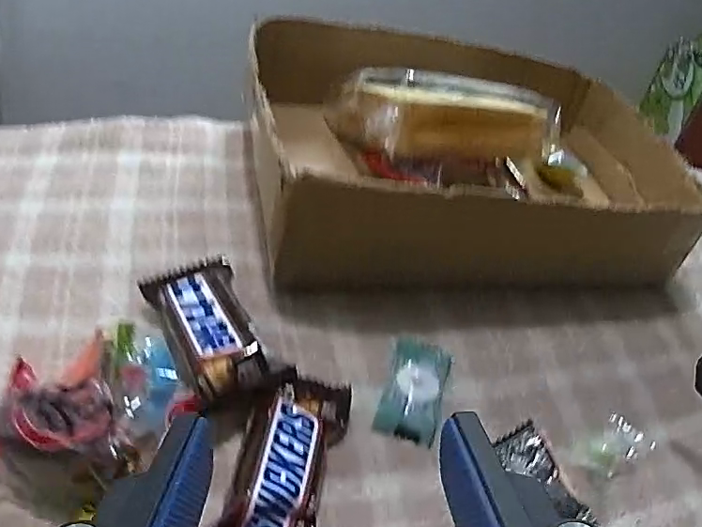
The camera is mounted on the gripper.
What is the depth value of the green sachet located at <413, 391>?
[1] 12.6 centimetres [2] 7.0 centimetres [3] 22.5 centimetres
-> [3]
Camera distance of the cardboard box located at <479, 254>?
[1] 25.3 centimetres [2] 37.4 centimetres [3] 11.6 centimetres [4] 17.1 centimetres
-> [1]
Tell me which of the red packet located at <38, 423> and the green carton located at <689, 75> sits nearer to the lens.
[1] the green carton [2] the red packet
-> [2]
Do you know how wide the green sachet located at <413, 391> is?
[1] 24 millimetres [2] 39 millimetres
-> [1]
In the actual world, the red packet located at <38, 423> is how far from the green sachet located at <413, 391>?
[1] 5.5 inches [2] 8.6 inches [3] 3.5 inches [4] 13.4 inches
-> [1]
